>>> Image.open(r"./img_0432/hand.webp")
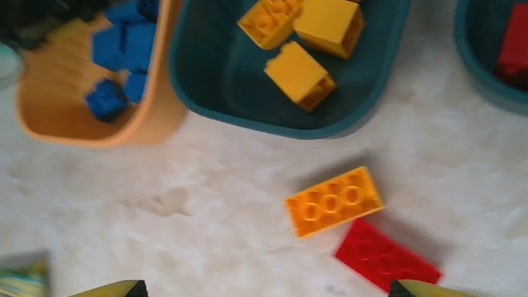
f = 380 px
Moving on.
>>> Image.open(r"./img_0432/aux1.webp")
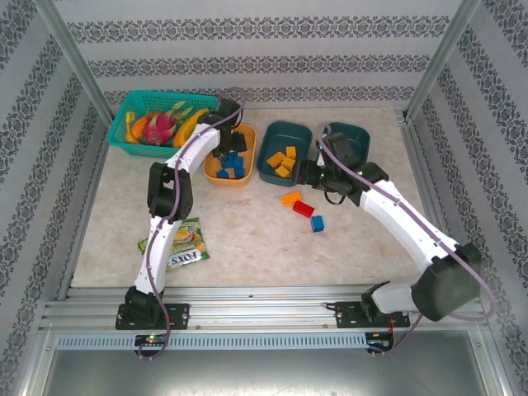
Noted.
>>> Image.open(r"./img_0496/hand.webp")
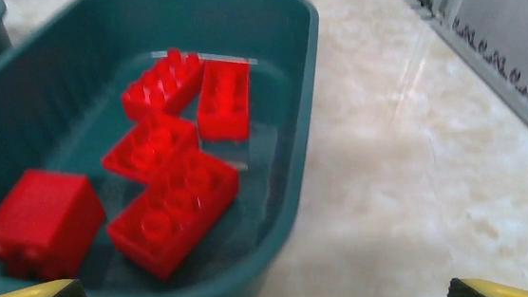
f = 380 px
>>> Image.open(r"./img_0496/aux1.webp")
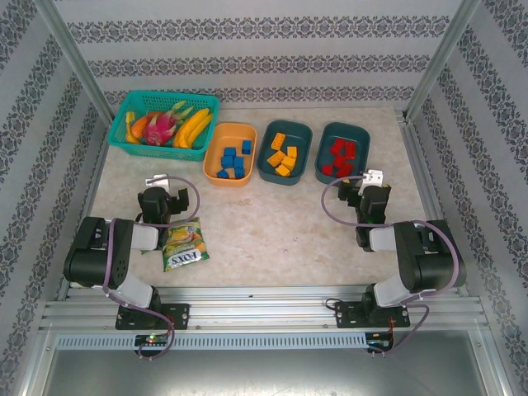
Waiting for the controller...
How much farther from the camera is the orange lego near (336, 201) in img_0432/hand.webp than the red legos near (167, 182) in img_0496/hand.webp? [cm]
7 cm.

